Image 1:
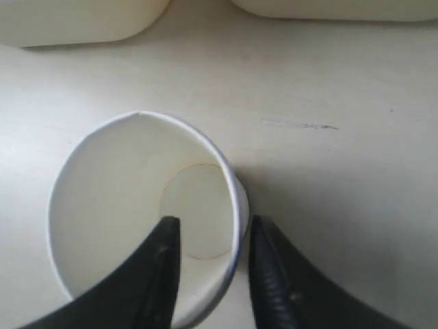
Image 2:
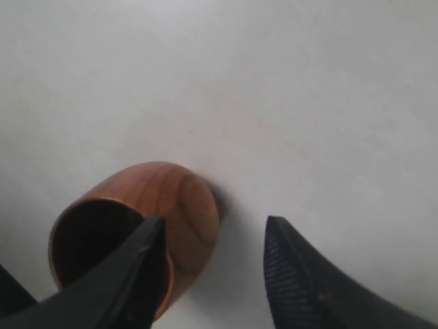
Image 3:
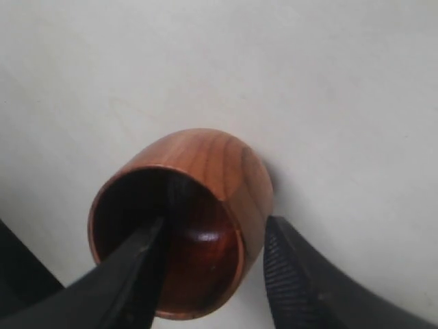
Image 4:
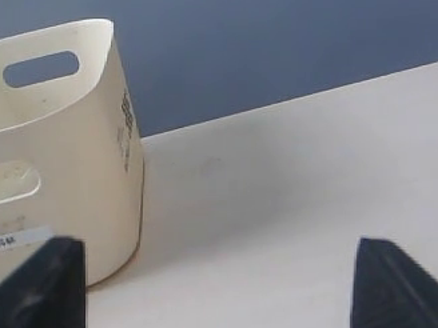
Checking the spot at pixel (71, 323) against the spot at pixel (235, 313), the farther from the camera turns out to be the spot at pixel (235, 313).
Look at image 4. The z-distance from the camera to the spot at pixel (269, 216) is 51.7 cm.
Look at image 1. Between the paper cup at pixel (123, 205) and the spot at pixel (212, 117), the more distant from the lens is the spot at pixel (212, 117).
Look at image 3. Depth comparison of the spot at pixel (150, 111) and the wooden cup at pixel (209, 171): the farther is the spot at pixel (150, 111).
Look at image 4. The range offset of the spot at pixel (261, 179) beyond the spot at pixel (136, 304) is 10.6 cm.
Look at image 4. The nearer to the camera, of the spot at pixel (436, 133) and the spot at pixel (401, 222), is the spot at pixel (401, 222).
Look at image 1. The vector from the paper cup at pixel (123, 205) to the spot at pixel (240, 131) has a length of 7.7 cm.
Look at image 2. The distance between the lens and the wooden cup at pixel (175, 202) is 16.1 cm.
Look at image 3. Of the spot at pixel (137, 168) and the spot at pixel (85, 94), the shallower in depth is the spot at pixel (137, 168).
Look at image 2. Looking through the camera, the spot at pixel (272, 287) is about 10.6 cm away.
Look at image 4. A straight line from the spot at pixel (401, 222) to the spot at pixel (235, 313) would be 13.7 cm long.
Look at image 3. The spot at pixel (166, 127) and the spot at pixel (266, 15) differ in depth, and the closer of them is the spot at pixel (266, 15).
